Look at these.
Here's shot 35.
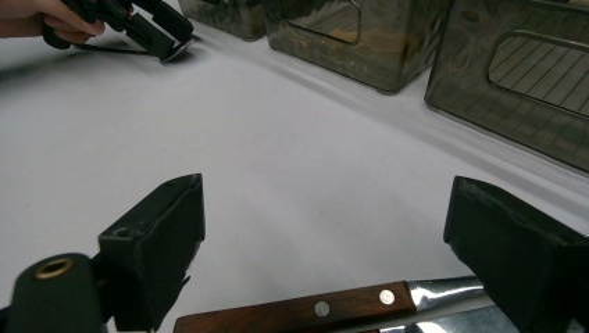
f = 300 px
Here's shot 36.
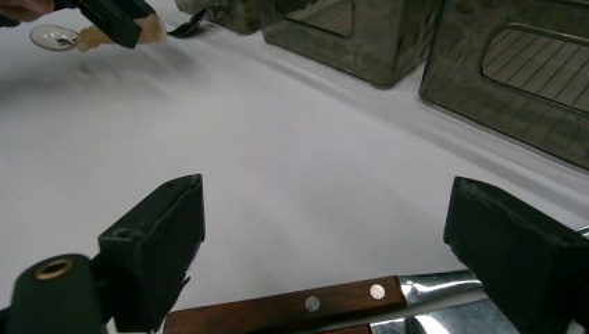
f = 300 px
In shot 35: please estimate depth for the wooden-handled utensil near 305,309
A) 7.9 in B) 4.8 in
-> B
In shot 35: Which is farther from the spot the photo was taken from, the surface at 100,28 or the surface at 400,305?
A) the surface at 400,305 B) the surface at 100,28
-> B
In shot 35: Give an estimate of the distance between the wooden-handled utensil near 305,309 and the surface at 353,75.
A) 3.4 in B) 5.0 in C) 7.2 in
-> C
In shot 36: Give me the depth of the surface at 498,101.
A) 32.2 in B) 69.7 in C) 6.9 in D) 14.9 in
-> C
